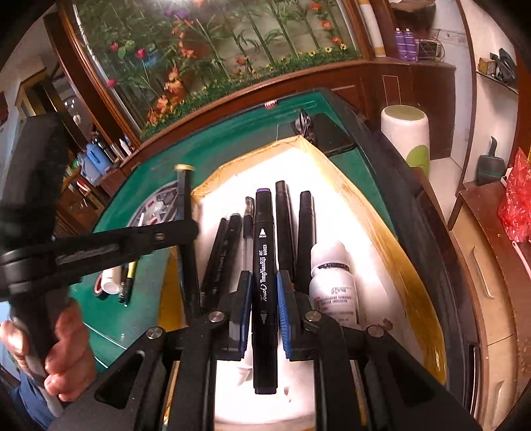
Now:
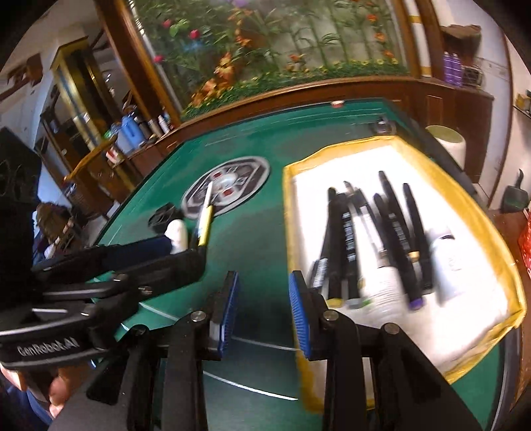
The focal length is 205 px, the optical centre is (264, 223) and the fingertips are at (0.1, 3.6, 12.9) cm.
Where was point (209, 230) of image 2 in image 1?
[136, 263]
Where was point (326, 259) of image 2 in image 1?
[204, 292]
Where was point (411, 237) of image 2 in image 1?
[294, 262]
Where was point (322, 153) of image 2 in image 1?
[219, 172]
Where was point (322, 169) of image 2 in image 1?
[223, 189]
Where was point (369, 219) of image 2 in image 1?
[252, 244]
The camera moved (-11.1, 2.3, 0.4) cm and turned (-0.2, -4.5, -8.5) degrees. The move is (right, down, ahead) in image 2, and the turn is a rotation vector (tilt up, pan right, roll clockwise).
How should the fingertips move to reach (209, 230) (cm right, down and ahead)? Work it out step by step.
Match in image 1: (136, 263)
Lens distortion: too large to triangulate
Depth by eye ≈ 29.7 cm
Right of the camera ≈ -8.2 cm
Down from the camera ≈ 1.1 cm
Offset = (right, down, depth) − fingertips = (-8.2, 1.1, 29.7) − (0.1, 3.6, 12.9) = (-8.3, -2.5, 16.8) cm
Between the fingers? no
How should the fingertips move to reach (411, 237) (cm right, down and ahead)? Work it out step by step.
Match in image 1: (294, 262)
Lens distortion: too large to triangulate
Depth by eye ≈ 15.9 cm
Right of the camera ≈ 14.1 cm
Down from the camera ≈ 1.4 cm
Offset = (right, down, depth) − fingertips = (14.1, 1.4, 15.9) − (0.1, 3.6, 12.9) = (14.0, -2.2, 3.0) cm
Between the fingers? no
